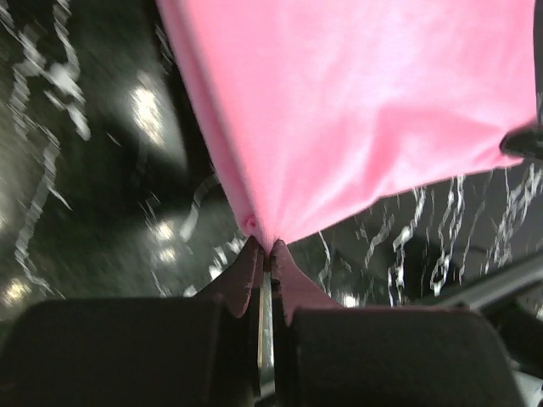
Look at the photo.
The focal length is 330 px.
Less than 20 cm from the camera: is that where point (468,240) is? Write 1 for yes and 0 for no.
0

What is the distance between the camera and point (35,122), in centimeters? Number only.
12.8

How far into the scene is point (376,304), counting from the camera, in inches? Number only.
11.0

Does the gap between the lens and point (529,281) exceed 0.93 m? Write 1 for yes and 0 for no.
0

